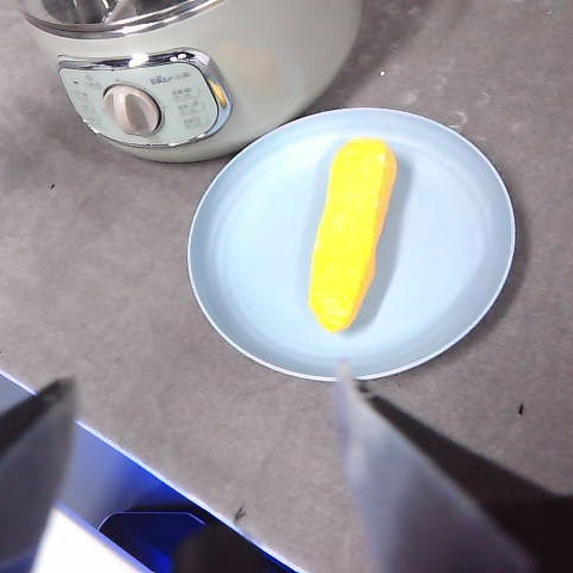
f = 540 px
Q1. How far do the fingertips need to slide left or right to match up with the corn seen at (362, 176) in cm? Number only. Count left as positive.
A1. -9.7

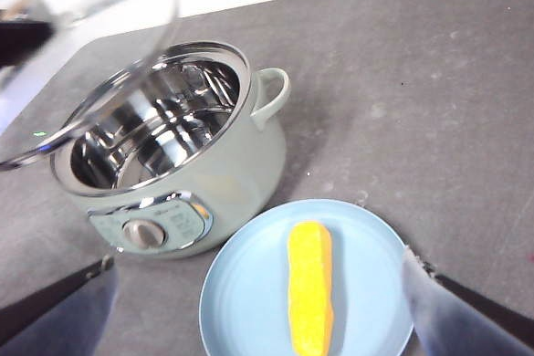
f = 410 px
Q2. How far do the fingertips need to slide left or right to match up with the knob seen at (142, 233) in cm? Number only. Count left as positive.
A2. 11.3

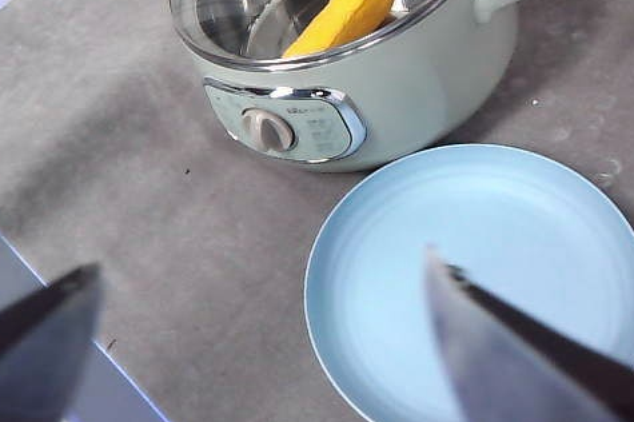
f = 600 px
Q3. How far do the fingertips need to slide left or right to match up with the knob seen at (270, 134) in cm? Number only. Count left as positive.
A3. -0.3

